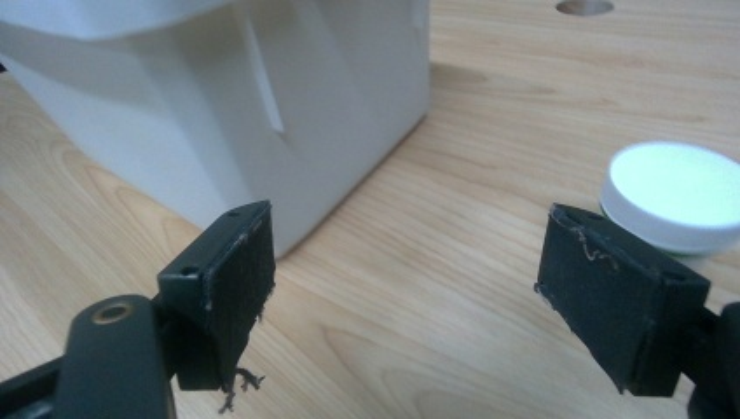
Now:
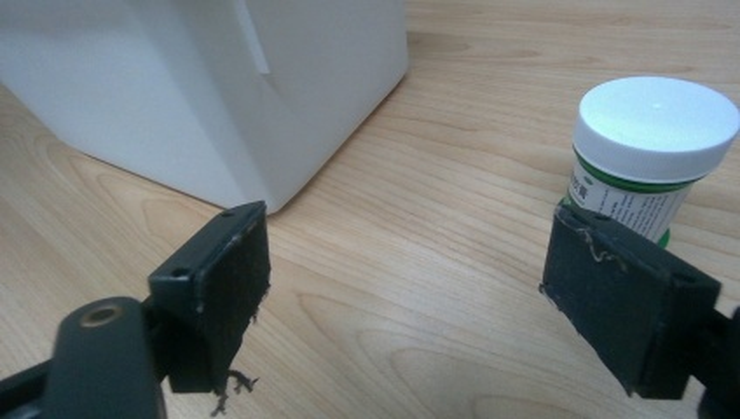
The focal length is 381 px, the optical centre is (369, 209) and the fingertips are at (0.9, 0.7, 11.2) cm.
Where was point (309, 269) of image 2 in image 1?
[334, 303]
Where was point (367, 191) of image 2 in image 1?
[389, 224]
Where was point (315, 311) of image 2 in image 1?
[338, 345]
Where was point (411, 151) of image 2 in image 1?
[432, 185]
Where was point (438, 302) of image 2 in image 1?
[461, 345]
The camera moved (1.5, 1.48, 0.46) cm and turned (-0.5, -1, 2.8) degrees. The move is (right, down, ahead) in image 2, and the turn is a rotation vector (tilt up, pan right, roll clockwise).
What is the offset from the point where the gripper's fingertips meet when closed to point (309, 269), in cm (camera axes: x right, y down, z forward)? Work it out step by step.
Match in image 1: (334, 303)
Lens distortion: small
Corrected for the turn = (334, 303) rotated by (0.5, 1, -2.8) degrees = (345, 301)
Shift in x = 345 - 309 = 36 px
Pixels from centre = 345 - 369 = -24 px
Depth = (focal length × move right - pixels from centre × move ahead) / shift = (381 × 1.5 - (-24) × 0.46) / 36 = (571.5 - (-11.04)) / 36 = 582.54 / 36 = 16.2 cm
Right of the camera = (x - centre x) × depth / focal length = (309 - 369) × 16.2 / 381 = -2.6 cm
Down from the camera = (y - centre y) × depth / focal length = (269 - 209) × 16.2 / 381 = 2.6 cm
Offset = (right, down, depth) - fingertips = (-2.6, 2.6, 16.2) - (0.9, 0.7, 11.2) = (-3.5, 1.9, 5.0) cm
Would closing now pinch that exact spot? no
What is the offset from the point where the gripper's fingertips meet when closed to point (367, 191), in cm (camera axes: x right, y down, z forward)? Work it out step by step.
Match in image 1: (389, 224)
Lens distortion: small
Corrected for the turn = (389, 224) rotated by (0.5, 1, -2.8) degrees = (396, 220)
Shift in x = 396 - 367 = 29 px
Pixels from centre = 396 - 369 = 27 px
Depth = (focal length × move right - pixels from centre × move ahead) / shift = (381 × 1.5 - 27 × 0.46) / 29 = (571.5 - 12.42) / 29 = 559.08 / 29 = 19.3 cm
Right of the camera = (x - centre x) × depth / focal length = (367 - 369) × 19.3 / 381 = -0.1 cm
Down from the camera = (y - centre y) × depth / focal length = (191 - 209) × 19.3 / 381 = -0.9 cm
Offset = (right, down, depth) - fingertips = (-0.1, -0.9, 19.3) - (0.9, 0.7, 11.2) = (-1.0, -1.6, 8.1) cm
Would closing now pinch that exact spot? no
